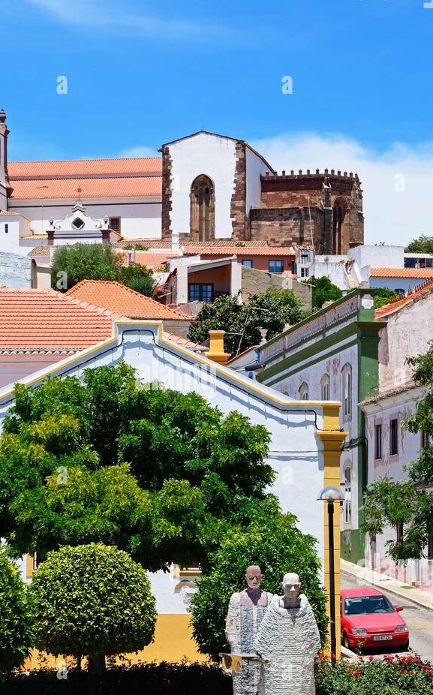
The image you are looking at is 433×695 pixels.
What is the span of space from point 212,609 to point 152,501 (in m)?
2.21

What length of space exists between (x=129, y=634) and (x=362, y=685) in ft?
12.2

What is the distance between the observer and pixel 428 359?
27.1 meters

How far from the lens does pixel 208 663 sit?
23221 mm

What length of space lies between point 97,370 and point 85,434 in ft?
4.40

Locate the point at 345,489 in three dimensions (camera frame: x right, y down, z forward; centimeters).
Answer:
(447, 492, 4857)

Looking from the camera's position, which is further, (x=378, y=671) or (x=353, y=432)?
(x=353, y=432)

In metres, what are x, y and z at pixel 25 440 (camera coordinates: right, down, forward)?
(-3.08, 1.51, 22.61)

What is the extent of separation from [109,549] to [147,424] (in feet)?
10.0

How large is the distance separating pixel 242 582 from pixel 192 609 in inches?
50.3

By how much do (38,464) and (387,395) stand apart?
23.3 m

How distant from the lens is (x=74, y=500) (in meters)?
21.2

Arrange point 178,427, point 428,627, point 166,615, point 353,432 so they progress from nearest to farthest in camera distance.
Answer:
1. point 178,427
2. point 166,615
3. point 428,627
4. point 353,432

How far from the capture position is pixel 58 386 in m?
23.7

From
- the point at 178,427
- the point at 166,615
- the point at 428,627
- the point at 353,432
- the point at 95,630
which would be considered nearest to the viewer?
the point at 95,630

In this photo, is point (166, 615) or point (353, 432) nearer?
point (166, 615)

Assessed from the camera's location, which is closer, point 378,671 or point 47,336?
point 378,671

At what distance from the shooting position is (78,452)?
22.3 metres

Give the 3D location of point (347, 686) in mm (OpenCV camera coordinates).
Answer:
(1945, 5009, 20634)

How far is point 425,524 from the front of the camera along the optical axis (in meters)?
27.3

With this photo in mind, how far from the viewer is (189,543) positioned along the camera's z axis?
2152 centimetres

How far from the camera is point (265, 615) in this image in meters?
14.0

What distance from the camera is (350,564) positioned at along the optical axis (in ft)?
152
